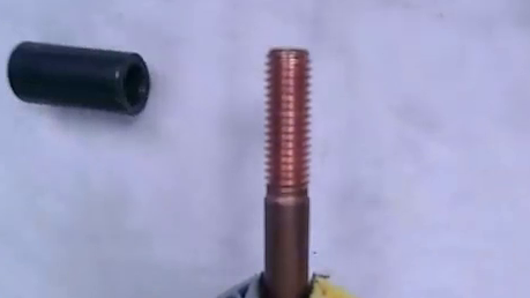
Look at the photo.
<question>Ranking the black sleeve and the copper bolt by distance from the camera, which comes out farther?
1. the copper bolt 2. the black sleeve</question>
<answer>2</answer>
